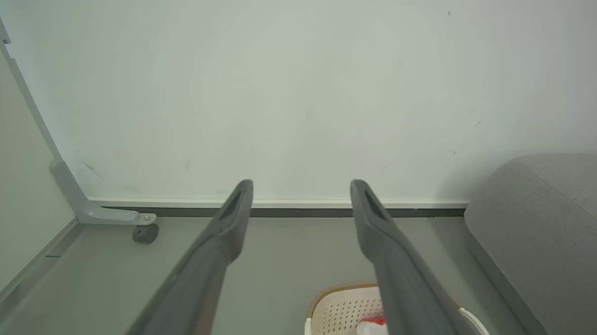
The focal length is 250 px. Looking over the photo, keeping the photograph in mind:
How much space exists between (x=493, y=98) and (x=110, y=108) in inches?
36.93

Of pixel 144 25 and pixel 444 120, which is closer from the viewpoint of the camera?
pixel 144 25

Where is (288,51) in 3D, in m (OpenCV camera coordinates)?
(-0.021, -0.248, 0.531)

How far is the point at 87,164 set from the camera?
64.7 cm

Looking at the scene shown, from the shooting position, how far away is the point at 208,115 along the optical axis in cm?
59.6

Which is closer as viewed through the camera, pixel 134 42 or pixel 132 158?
pixel 134 42

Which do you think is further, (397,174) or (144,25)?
(397,174)

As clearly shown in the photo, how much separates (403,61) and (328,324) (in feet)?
1.942

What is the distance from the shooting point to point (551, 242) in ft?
1.413

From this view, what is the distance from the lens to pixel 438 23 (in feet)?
1.681

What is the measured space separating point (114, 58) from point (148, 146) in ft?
0.693

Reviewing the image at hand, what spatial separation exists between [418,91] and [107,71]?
711 mm

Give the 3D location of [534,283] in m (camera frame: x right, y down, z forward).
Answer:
(0.473, 0.233, 0.448)

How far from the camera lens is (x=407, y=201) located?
0.764m

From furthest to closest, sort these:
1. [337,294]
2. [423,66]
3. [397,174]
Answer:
1. [397,174]
2. [423,66]
3. [337,294]

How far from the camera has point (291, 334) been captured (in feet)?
1.638

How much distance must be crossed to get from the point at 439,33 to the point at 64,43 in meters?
0.794

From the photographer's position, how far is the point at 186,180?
2.266 ft

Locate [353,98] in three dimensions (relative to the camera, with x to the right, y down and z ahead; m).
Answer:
(0.133, -0.165, 0.590)

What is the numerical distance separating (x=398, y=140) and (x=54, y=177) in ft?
2.824

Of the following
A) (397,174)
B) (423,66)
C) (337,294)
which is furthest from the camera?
(397,174)

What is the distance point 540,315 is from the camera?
42.8 cm

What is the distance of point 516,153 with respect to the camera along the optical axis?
2.255 feet
